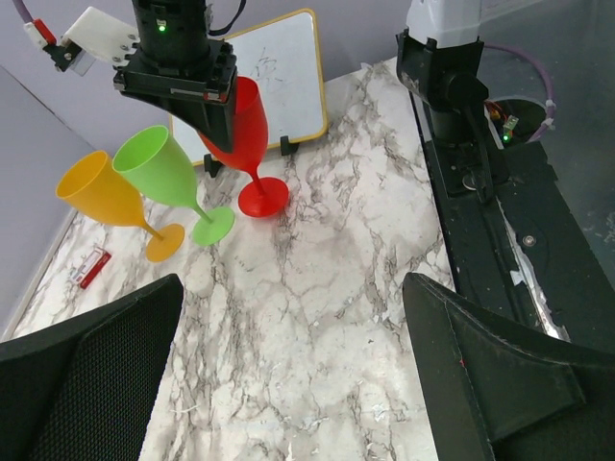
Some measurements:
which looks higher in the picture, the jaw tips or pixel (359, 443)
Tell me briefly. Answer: The jaw tips are higher in the picture.
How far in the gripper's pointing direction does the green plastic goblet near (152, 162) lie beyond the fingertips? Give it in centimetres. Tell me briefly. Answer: Roughly 26.8 cm ahead of the tips.
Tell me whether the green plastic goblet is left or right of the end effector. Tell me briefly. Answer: Left, I think.
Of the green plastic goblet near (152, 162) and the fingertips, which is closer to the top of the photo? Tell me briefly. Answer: The green plastic goblet near (152, 162) is nearer the top of the photo than the fingertips.
